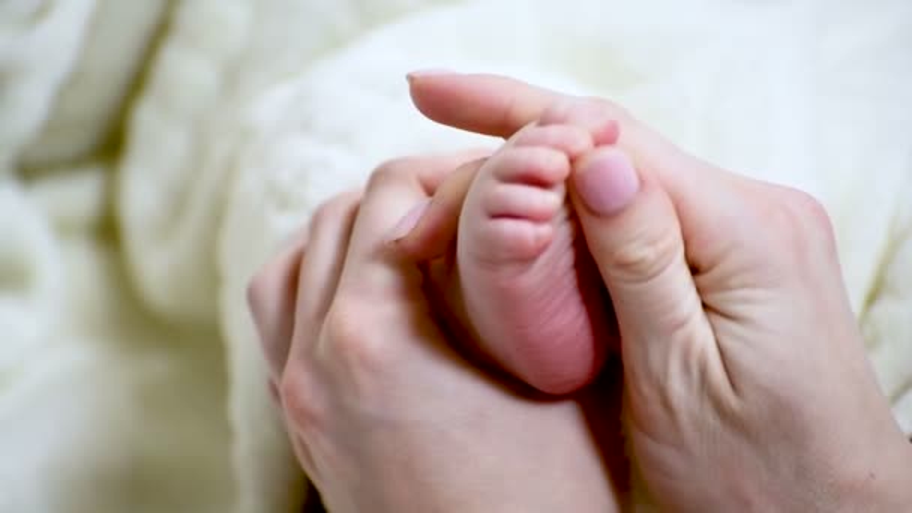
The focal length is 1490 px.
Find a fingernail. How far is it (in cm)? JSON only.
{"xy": [606, 182], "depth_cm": 34.8}
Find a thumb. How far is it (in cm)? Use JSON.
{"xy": [639, 261], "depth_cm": 35.6}
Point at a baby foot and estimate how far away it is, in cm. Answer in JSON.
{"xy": [530, 263], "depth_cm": 35.4}
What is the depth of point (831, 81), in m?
0.480
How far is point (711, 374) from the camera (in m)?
0.368
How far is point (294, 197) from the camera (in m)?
0.493
